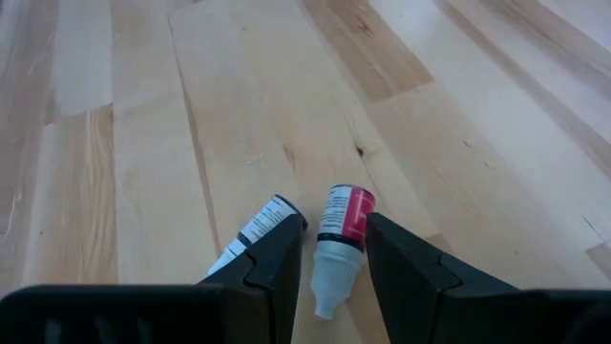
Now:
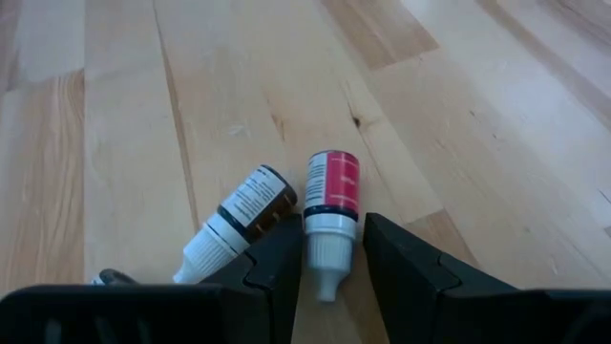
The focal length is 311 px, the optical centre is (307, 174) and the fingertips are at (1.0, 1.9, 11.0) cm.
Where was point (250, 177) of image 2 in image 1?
[266, 206]
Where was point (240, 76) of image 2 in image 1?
[253, 110]
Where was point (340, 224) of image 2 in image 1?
[349, 254]
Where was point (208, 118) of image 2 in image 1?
[226, 150]
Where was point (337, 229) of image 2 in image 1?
[346, 258]
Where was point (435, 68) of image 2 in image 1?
[431, 100]
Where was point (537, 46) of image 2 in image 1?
[524, 78]
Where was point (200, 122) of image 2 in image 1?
[218, 153]
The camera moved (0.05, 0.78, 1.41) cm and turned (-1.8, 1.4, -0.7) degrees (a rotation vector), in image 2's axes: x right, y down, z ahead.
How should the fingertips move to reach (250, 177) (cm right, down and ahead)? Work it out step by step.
Same point in image 1: (266, 206)
Lens distortion: small
Corrected for the turn = (266, 206) rotated by (1.8, -1.4, 0.7) degrees = (258, 196)
Parallax in y = 196 - 177 = 19 px
Pixels from centre = 196 - 174 = 22 px
Depth = (focal length * move down - pixels from centre * move ahead) / parallax = (311 * 0.78 - 22 * 1.41) / 19 = (242.58 - 31.02) / 19 = 211.56 / 19 = 11.1 cm
Right of the camera = (x - centre x) * depth / focal length = (250 - 307) * 11.1 / 311 = -2.0 cm
Down from the camera = (y - centre y) * depth / focal length = (177 - 174) * 11.1 / 311 = 0.1 cm
From the fingertips = (right, down, depth) - fingertips = (-2.0, 0.1, 11.1) - (1.0, 1.9, 11.0) = (-3.0, -1.8, 0.1) cm
Would the fingertips close on that exact spot? maybe
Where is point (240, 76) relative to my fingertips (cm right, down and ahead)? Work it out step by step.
Same point in image 1: (253, 110)
Lens distortion: small
Corrected for the turn = (253, 110) rotated by (1.8, -1.4, 0.7) degrees = (246, 99)
Parallax in y = 99 - 76 = 23 px
Pixels from centre = 99 - 174 = -75 px
Depth = (focal length * move down - pixels from centre * move ahead) / parallax = (311 * 0.78 - (-75) * 1.41) / 23 = (242.58 - (-105.75)) / 23 = 348.33 / 23 = 15.1 cm
Right of the camera = (x - centre x) * depth / focal length = (240 - 307) * 15.1 / 311 = -3.3 cm
Down from the camera = (y - centre y) * depth / focal length = (76 - 174) * 15.1 / 311 = -4.8 cm
From the fingertips = (right, down, depth) - fingertips = (-3.3, -4.8, 15.1) - (1.0, 1.9, 11.0) = (-4.3, -6.7, 4.1) cm
Would the fingertips close on that exact spot? no
